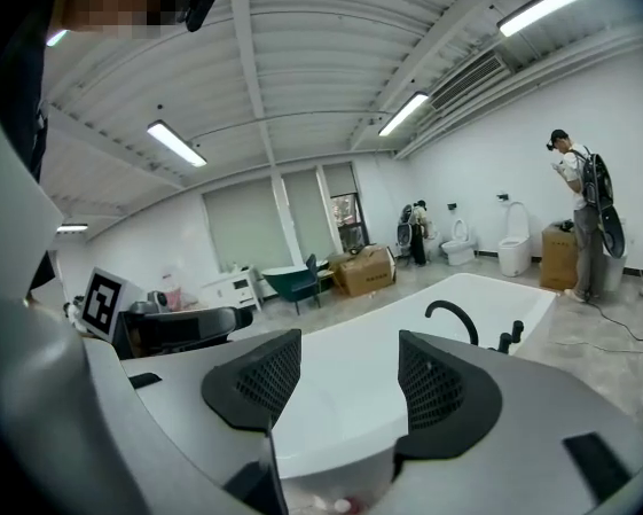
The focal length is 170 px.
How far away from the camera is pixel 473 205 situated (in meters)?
2.38

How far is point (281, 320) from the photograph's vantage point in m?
2.59

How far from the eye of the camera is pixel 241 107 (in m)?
1.67

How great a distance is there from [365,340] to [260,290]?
3.00 meters

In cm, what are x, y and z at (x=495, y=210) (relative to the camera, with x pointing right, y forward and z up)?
(287.6, 197.7, 76.5)

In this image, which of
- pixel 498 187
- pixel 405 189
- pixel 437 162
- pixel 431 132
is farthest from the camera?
pixel 405 189

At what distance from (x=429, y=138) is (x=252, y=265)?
4.43 meters

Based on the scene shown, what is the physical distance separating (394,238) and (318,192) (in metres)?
2.10

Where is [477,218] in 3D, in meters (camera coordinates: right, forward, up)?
(2.828, 2.375, 0.696)

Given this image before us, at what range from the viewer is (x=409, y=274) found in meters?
2.81

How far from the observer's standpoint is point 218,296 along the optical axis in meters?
3.10

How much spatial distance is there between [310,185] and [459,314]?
3839 millimetres

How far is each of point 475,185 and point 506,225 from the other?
2.973ft

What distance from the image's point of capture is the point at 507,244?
1.55 m

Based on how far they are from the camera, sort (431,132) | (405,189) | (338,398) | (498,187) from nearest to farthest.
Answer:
(338,398)
(498,187)
(431,132)
(405,189)

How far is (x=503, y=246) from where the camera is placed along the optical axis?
1.56m

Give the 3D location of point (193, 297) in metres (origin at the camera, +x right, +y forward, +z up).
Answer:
(-2.722, 3.285, -0.858)

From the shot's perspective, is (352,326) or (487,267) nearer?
(352,326)

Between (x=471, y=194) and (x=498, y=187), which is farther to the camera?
(x=471, y=194)

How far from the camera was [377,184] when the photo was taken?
3678 mm

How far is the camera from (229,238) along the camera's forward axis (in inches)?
140.36

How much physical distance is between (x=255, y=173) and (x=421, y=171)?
3.76m

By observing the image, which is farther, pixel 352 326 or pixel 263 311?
pixel 263 311
